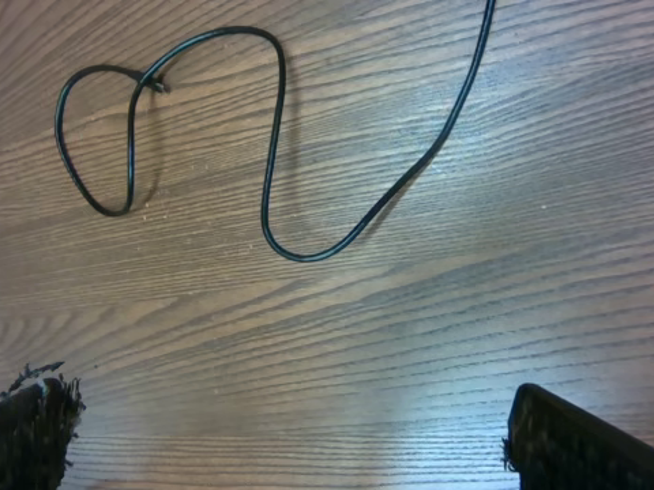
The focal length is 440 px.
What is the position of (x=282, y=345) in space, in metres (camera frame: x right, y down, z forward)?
(-0.034, 0.076, 0.333)

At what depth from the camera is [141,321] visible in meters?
0.369

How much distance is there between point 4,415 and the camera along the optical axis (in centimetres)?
7.1

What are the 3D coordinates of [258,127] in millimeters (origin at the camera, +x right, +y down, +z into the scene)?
(-50, -85, 315)

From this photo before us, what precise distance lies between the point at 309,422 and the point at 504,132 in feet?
0.796

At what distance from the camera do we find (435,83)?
277 millimetres

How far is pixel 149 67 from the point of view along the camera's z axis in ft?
1.089

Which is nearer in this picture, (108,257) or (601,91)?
(601,91)

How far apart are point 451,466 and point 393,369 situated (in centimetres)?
7.6

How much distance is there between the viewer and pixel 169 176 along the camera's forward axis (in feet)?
1.120

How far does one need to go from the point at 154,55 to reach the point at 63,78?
0.315 ft

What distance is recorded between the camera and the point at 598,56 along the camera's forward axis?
0.251 metres

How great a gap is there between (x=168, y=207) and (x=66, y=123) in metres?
0.125

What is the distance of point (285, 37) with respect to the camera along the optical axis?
0.300 meters

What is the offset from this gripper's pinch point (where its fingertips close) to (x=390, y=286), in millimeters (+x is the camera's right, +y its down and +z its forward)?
(49, -6, 208)

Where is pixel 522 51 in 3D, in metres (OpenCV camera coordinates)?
(0.113, -0.112, 0.261)

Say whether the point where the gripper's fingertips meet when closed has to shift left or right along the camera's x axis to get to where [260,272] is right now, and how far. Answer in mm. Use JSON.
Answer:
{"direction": "left", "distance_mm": 43}

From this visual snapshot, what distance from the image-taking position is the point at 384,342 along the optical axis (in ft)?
1.014

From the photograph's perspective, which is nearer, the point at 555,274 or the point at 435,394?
the point at 555,274

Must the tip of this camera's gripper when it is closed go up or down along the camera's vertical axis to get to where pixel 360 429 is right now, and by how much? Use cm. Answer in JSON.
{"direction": "down", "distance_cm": 10.0}

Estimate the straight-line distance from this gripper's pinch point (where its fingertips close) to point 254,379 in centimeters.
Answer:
26.4

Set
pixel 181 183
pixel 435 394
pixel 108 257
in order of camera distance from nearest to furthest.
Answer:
pixel 435 394 → pixel 181 183 → pixel 108 257

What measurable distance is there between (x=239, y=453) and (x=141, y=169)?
0.806ft

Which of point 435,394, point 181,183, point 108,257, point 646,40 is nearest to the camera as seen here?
point 646,40

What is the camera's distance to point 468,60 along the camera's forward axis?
0.270 meters

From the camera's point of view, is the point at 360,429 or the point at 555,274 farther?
the point at 360,429

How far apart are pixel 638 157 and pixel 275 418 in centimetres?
29.4
